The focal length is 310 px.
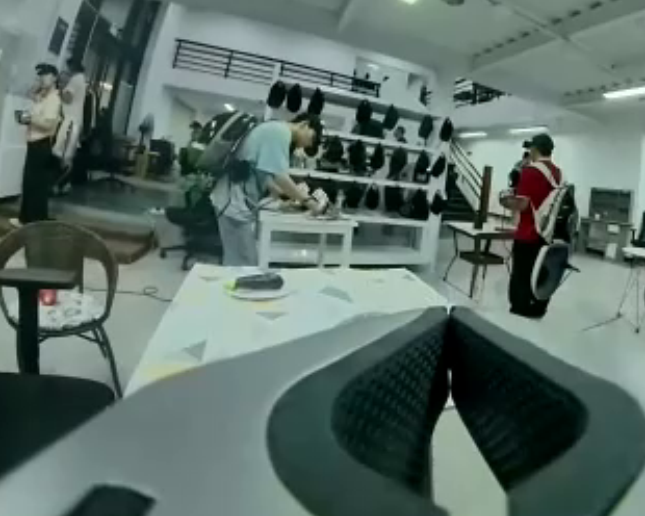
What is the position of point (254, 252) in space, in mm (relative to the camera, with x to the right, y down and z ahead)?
(-424, -26, 2131)

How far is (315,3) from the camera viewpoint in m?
2.79

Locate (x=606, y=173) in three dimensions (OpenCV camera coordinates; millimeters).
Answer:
(4384, -1063, 3493)

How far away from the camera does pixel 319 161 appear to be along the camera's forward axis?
9.813 ft

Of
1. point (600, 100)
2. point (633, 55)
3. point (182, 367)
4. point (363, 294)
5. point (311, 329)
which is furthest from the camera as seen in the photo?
point (600, 100)

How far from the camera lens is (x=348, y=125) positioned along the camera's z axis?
10.189ft

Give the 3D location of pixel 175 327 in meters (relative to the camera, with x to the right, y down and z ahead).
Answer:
(-0.296, 0.147, 0.685)

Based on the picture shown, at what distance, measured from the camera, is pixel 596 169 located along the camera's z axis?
3623 mm

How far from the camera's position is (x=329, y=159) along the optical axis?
2941 mm

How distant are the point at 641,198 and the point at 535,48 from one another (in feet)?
10.66

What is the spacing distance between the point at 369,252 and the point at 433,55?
256.1cm

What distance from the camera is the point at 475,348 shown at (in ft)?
0.30

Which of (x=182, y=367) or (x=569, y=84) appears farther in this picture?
(x=569, y=84)

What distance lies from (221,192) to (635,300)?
155.44 inches

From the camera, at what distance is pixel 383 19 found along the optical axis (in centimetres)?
277.7

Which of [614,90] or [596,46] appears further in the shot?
[614,90]

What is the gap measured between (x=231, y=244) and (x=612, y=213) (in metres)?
5.24

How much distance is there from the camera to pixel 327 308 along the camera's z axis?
2.786 feet

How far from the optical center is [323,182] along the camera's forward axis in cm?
302.6

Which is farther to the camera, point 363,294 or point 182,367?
point 363,294

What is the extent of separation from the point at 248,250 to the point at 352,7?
7.981ft

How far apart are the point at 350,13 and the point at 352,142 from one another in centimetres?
136.3

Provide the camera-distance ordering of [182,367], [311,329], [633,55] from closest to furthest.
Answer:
[182,367] → [311,329] → [633,55]
